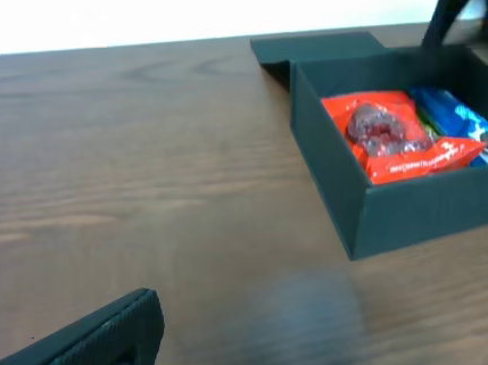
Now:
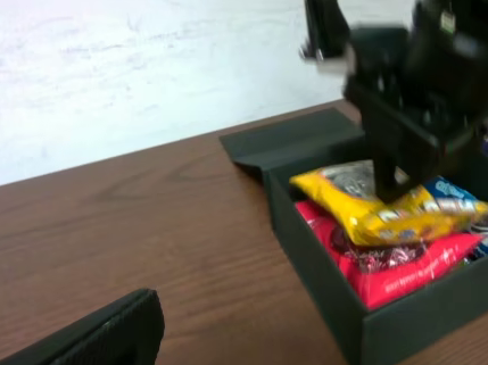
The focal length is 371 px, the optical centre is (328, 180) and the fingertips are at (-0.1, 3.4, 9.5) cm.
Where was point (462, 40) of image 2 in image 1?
out of view
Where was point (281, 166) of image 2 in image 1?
[310, 62]
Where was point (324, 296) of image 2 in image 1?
[330, 181]
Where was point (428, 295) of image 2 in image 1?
[430, 183]
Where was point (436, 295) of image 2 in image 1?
[437, 187]
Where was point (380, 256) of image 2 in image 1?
[389, 144]
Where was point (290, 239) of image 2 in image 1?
[307, 129]
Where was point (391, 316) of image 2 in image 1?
[392, 196]
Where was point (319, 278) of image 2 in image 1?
[328, 163]
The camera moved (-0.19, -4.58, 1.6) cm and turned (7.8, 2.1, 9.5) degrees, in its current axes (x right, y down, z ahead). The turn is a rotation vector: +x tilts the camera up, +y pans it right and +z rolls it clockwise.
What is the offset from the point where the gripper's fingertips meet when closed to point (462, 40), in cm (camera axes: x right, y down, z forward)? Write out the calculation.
Match in image 1: out of view, so can't triangulate
Depth: about 16.6 cm
Right of the camera = (x - centre x) * depth / focal length = (462 - 328) * 16.6 / 371 = 6.0 cm
Down from the camera = (y - centre y) * depth / focal length = (40 - 180) * 16.6 / 371 = -6.3 cm
From the fingertips = (right, down, depth) - fingertips = (6.0, -6.3, 16.6) - (-0.1, 3.4, 9.5) = (6.1, -9.7, 7.1) cm
Between the fingers? no
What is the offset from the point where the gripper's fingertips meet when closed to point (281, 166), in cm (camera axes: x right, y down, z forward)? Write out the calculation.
Match in image 1: (310, 62)
Lens distortion: small
With the camera's turn undone = (310, 62) rotated by (-7.8, -2.1, -9.5) degrees = (283, 121)
Disparity in y = 121 - 166 = -45 px
Pixels from centre = 121 - 180 = -59 px
Depth = (focal length * move down - pixels from centre * move ahead) / disparity = (371 * (-4.58) - (-59) * 1.6) / (-45) = (-1699.18 - (-94.4)) / (-45) = -1604.78 / (-45) = 35.7 cm
Right of the camera = (x - centre x) * depth / focal length = (281 - 328) * 35.7 / 371 = -4.5 cm
Down from the camera = (y - centre y) * depth / focal length = (166 - 180) * 35.7 / 371 = -1.3 cm
From the fingertips = (right, down, depth) - fingertips = (-4.5, -1.3, 35.7) - (-0.1, 3.4, 9.5) = (-4.4, -4.7, 26.2) cm
Between the fingers? no
